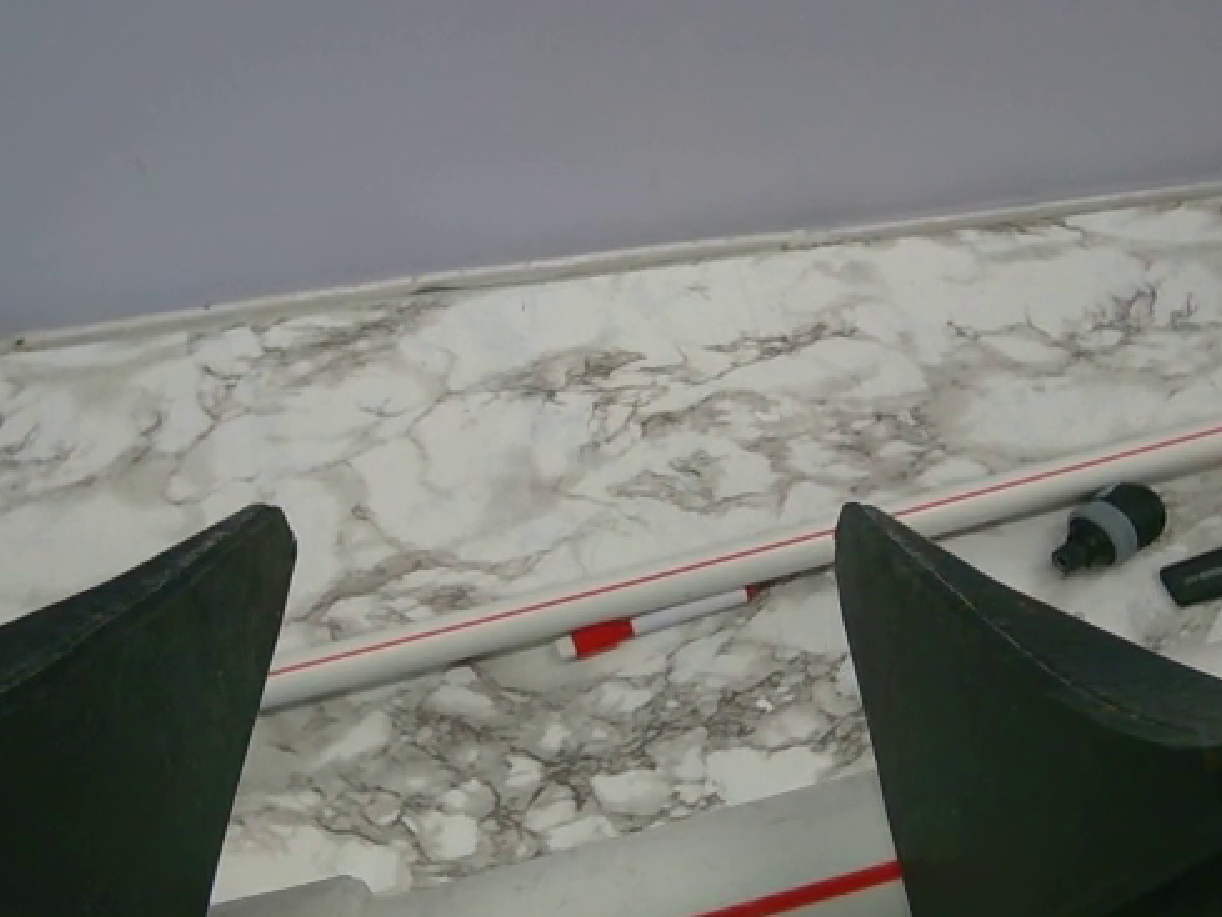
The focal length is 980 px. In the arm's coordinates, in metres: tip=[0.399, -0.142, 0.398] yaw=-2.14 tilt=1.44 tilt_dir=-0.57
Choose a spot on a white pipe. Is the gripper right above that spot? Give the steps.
White pipe: pixel (531, 618)
Going straight down, the gripper lands at: (599, 871)
Error right in the picture ≈ -0.037 m
Error up in the picture ≈ 0.125 m
Picture right, in the arm's axes = (cos(yaw), sin(yaw)) = (cos(-2.14), sin(-2.14)) = (-0.539, -0.842)
Picture up, in the arm's axes = (-sin(yaw), cos(yaw)) = (0.842, -0.539)
Move = error right * picture right + error up * picture up = -0.037 * (-0.539, -0.842) + 0.125 * (0.842, -0.539) = (0.125, -0.036) m
Goal = tip + move = (0.399, -0.142) + (0.125, -0.036) = (0.524, -0.178) m
Length of the move = sqrt(0.125^2 + (-0.036)^2) = 0.130 m
Lined up (within 0.02 m)? 0.130 >= 0.02, so no
